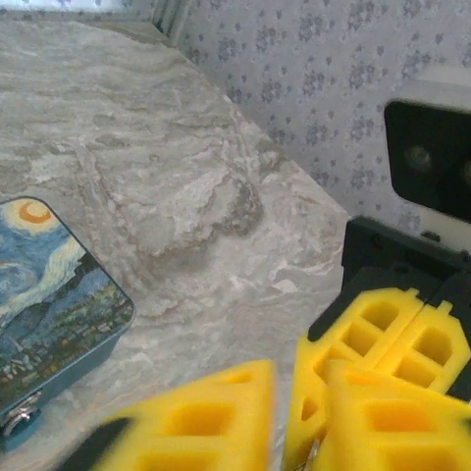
The lateral offset of the blue box seen at (33, 285) from the gripper fingertips is 18 centimetres left.
In the pointing direction, the distance still to close between the jaws and the blue box seen at (33, 285) is 15 centimetres.
